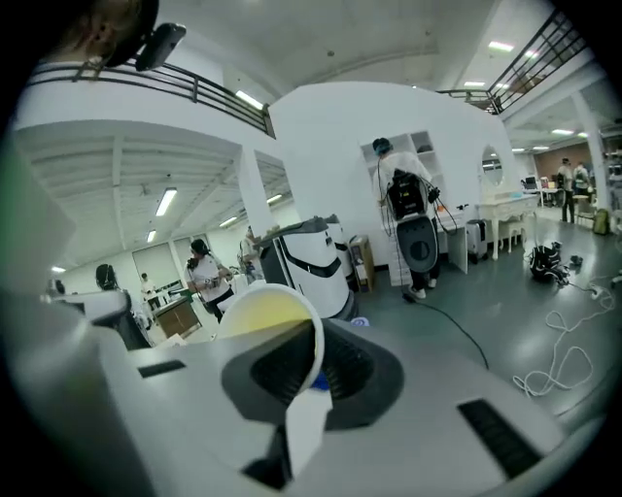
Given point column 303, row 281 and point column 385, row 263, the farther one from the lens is point column 385, row 263.
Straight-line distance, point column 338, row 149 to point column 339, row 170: 33 cm.
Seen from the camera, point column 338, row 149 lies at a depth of 199 cm.
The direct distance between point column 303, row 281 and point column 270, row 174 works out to 323 cm.
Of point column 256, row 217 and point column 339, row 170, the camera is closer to point column 256, row 217.
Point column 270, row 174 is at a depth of 336 cm.
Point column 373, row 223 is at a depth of 209 cm.
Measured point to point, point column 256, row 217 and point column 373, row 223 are 164 cm apart.
